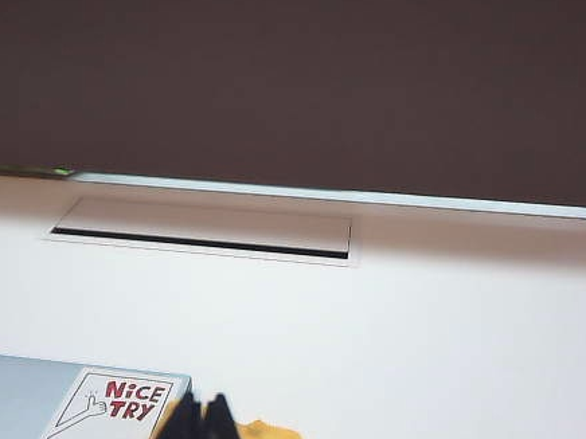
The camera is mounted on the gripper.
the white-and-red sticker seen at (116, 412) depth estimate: 0.492m
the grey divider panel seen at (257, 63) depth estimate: 0.731m
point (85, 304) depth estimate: 0.638m
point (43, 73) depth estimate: 0.777m
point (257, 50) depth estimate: 0.722m
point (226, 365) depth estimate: 0.566m
